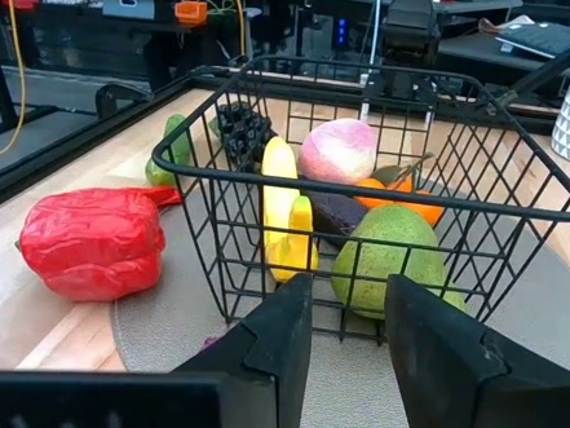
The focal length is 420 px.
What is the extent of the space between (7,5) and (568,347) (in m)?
2.735

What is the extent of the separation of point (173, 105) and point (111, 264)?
1.512 feet

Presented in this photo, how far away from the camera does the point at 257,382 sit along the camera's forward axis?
0.176 ft

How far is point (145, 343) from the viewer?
0.916ft

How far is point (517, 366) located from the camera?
0.189 feet

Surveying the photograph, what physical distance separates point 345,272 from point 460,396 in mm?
209

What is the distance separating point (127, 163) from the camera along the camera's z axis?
509 mm

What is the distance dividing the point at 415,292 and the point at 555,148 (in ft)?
2.037

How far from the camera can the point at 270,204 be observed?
0.991 feet

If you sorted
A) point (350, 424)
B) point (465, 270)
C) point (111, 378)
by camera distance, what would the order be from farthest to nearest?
point (465, 270) → point (350, 424) → point (111, 378)

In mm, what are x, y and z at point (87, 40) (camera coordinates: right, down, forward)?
(-1543, -1357, 3383)

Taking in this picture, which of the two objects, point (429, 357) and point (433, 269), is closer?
point (429, 357)

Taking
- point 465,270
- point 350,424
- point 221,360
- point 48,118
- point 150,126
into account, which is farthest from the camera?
point 48,118

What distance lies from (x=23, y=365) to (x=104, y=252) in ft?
0.265

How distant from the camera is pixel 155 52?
2.629 metres

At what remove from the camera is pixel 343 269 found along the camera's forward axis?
272 mm

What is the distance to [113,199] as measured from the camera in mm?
304

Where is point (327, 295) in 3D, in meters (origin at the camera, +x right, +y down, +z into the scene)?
(0.033, 0.062, 0.315)

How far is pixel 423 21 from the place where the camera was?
588mm

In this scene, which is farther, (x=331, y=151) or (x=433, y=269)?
(x=331, y=151)

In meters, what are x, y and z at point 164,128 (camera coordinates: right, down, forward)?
(-0.171, -0.122, 0.614)

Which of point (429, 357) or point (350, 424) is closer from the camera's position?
point (429, 357)

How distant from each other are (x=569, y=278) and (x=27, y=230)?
42.1 centimetres
